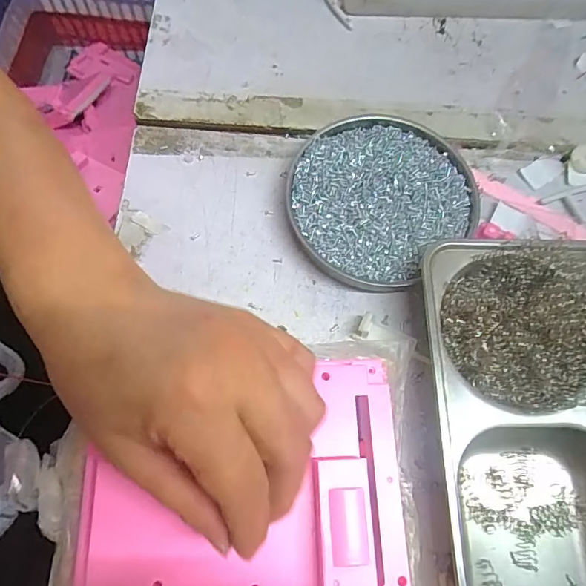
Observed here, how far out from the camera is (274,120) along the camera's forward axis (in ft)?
1.160

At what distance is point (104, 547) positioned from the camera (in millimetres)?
208

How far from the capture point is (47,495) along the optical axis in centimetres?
23.7

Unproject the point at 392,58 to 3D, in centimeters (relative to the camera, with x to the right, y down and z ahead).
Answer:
(8.7, -20.6, 39.2)

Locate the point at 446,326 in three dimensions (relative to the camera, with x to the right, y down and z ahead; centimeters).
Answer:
(9.5, 2.0, 27.4)

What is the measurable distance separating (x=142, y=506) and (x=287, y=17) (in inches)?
15.69

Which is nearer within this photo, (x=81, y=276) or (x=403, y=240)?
(x=81, y=276)

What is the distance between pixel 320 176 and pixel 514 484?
23.7cm

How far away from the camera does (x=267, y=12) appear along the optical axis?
15.55 inches

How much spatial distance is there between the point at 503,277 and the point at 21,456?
29.8 centimetres

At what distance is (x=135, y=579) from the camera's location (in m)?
0.203

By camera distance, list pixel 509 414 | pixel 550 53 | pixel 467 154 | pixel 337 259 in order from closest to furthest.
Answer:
pixel 509 414 → pixel 337 259 → pixel 467 154 → pixel 550 53

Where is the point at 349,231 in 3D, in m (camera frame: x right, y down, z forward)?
(0.040, -0.044, 0.316)

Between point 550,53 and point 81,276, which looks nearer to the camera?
point 81,276

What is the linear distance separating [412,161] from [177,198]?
0.588 feet

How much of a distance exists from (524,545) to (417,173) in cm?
25.2

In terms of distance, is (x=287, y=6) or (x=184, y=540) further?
(x=287, y=6)

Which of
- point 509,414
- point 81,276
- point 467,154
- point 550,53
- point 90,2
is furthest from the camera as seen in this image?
point 90,2

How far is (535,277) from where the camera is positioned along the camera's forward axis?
27.9 cm

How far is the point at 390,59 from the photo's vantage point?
1.283ft

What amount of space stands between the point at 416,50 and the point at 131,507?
0.415 meters

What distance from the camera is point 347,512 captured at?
0.206m

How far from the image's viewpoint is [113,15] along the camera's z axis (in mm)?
1084
